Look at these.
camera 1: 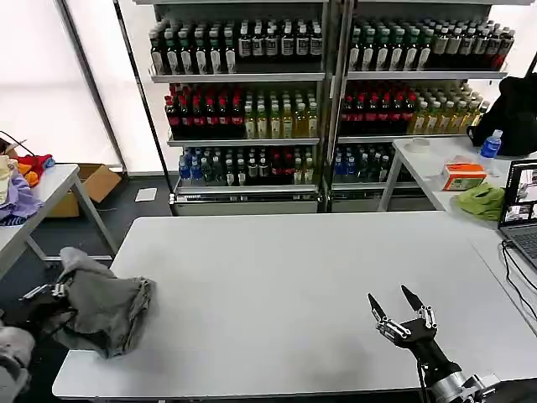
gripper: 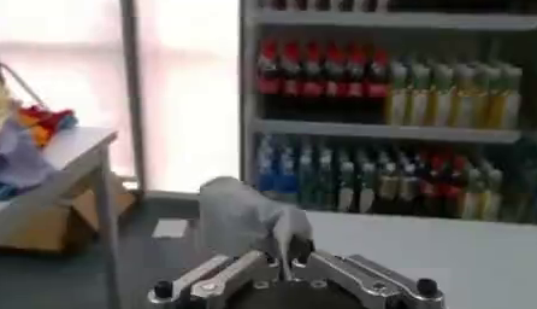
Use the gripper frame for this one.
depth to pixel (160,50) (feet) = 6
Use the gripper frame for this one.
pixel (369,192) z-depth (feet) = 5
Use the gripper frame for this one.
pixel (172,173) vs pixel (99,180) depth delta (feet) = 4
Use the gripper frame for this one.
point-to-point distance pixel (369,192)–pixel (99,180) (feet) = 3
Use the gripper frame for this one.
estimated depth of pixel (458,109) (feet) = 4
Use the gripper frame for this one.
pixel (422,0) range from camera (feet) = 4
